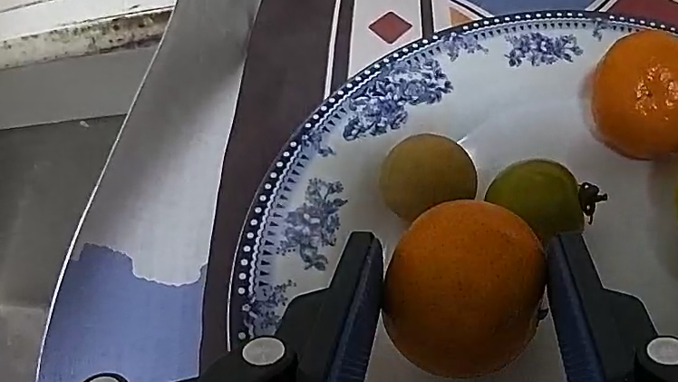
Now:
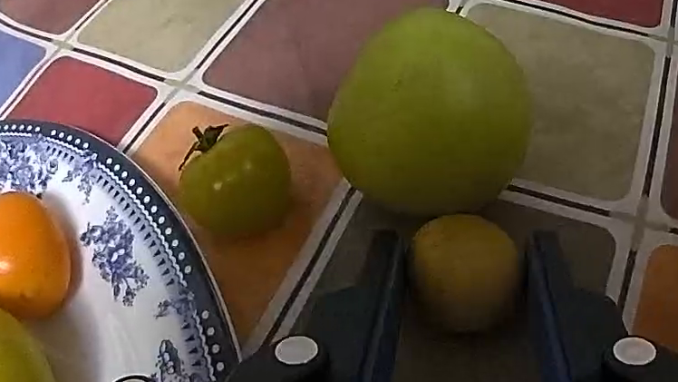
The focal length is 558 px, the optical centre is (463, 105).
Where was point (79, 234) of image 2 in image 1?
out of view
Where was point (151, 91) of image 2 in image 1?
out of view
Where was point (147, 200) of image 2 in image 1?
out of view
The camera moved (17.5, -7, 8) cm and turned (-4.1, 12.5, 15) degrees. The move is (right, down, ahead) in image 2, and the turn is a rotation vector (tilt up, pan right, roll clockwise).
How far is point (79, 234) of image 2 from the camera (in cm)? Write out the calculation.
In image 1: out of view, so can't triangulate
Estimated depth ≈ 12.7 cm
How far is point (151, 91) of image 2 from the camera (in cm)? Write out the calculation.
In image 1: out of view, so can't triangulate
Estimated depth ≈ 17.5 cm
